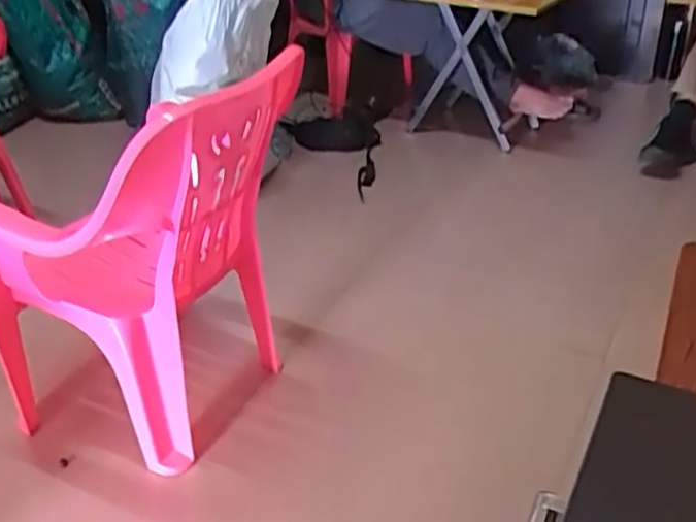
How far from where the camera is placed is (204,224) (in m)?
1.112

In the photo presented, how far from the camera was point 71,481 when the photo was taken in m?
1.283

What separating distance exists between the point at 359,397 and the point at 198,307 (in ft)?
1.359

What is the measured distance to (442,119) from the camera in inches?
89.68

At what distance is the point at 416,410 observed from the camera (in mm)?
1324

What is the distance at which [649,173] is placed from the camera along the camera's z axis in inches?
77.56

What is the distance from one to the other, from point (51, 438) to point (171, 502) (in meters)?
0.236

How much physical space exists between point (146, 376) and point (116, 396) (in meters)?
0.097

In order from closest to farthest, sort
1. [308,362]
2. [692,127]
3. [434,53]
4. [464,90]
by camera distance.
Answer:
[308,362] < [434,53] < [464,90] < [692,127]

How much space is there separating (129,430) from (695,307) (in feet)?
2.889

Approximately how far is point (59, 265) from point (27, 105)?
129.7 cm

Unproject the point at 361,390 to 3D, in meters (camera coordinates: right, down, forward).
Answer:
(0.023, 0.229, 1.373)

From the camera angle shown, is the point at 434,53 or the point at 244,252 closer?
the point at 244,252

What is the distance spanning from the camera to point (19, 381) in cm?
130.2

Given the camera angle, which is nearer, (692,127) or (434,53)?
(434,53)

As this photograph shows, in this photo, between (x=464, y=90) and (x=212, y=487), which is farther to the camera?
(x=464, y=90)

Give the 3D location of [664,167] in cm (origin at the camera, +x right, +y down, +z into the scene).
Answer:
(78.4, -23.1, 195.1)

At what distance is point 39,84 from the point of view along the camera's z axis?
7.730 ft

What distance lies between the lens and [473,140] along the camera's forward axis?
6.824ft

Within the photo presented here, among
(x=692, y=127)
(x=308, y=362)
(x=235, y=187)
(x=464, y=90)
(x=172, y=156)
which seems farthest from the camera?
(x=692, y=127)

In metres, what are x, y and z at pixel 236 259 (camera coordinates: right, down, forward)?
(-0.180, -0.003, 1.244)

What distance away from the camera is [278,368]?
1459mm

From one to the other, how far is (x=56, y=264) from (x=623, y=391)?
1096 millimetres
